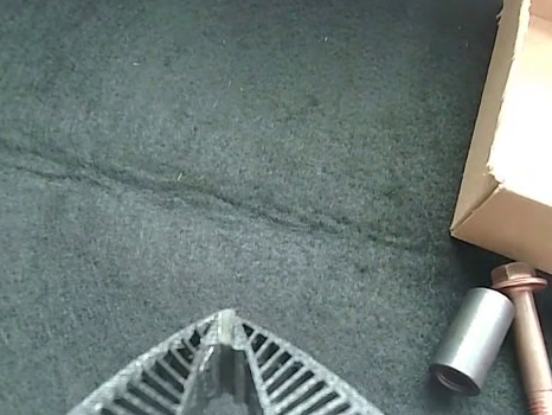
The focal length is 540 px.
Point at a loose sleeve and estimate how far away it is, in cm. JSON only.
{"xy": [476, 338], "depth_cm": 18.0}
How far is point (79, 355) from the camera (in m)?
0.177
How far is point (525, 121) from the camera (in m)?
0.242
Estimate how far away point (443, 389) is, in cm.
18.9
